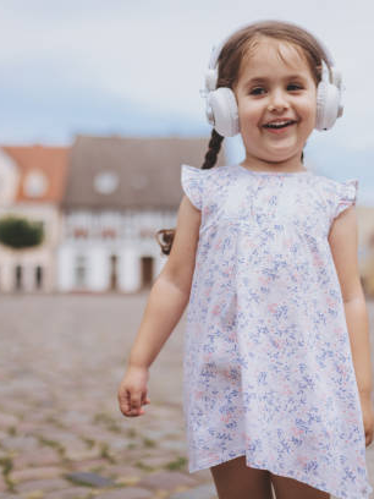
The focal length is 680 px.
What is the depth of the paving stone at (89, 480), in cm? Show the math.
Edges: (65, 476), (114, 483)
Physical size ≈ 22.2 cm
Apparent size = √((114 - 65)² + (483 - 476)²) = 49 px
Distance = focal length · physical size / apparent size = 680 · 22.2 / 49 = 308.1 cm
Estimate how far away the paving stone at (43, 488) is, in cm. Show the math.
Edges: (17, 492), (70, 486)
Physical size ≈ 22.7 cm
Apparent size = √((70 - 17)² + (492 - 486)²) = 53 px
Distance = focal length · physical size / apparent size = 680 · 22.7 / 53 = 291.2 cm
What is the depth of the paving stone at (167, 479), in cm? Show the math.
Edges: (139, 480), (195, 482)
Physical size ≈ 24.7 cm
Apparent size = √((195 - 139)² + (482 - 480)²) = 56 px
Distance = focal length · physical size / apparent size = 680 · 24.7 / 56 = 299.9 cm
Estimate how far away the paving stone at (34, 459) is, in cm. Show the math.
Edges: (14, 460), (60, 457)
Physical size ≈ 22.7 cm
Apparent size = √((60 - 14)² + (460 - 457)²) = 46 px
Distance = focal length · physical size / apparent size = 680 · 22.7 / 46 = 335.6 cm
